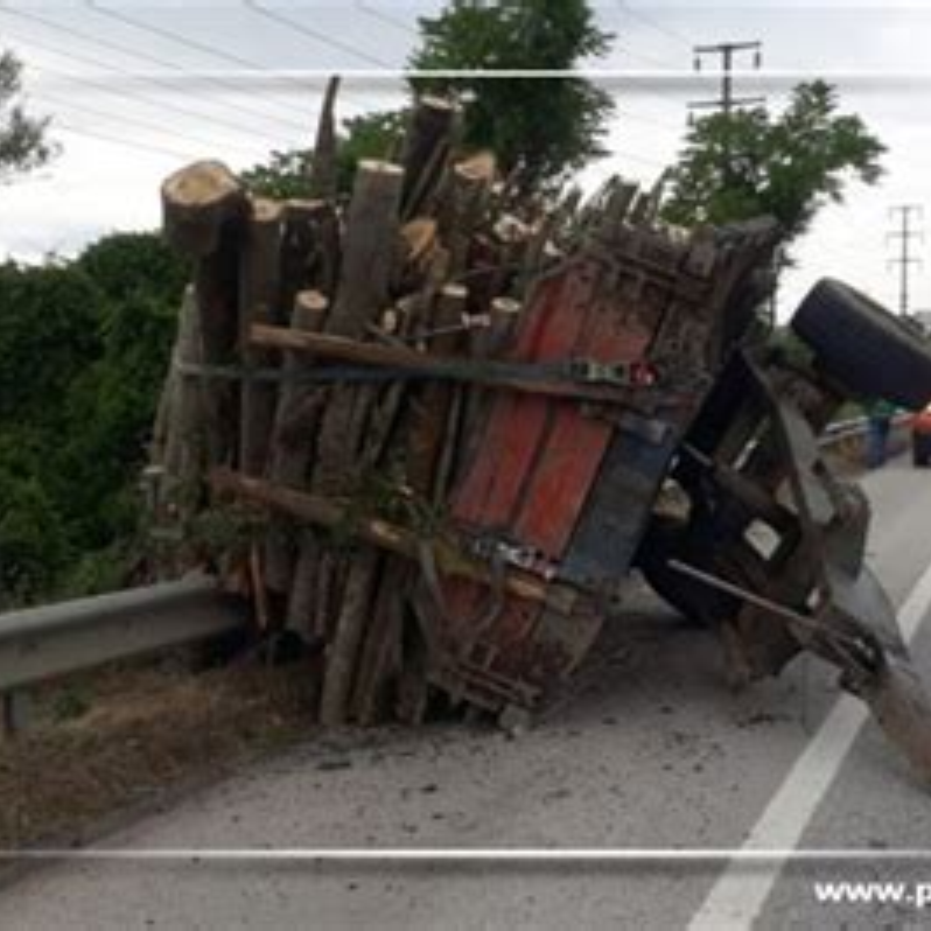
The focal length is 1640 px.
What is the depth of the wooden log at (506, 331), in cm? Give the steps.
Edges: (507, 297), (501, 357)
Real size: about 24.5 cm
Apparent size = sqrt((507 - 501)^2 + (357 - 297)^2) = 60 px
Depth = focal length * real size / apparent size = 1640 * 24.5 / 60 = 669.7 cm
